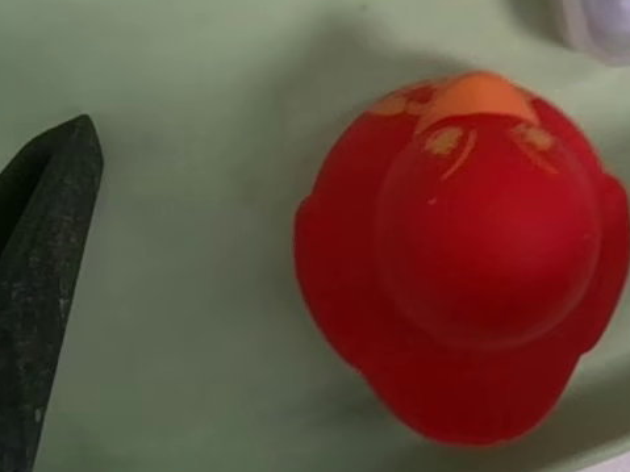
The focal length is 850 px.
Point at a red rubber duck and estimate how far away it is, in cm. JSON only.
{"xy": [466, 214], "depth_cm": 8.7}
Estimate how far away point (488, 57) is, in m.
0.124
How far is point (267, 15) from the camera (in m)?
0.121
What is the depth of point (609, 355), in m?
0.138
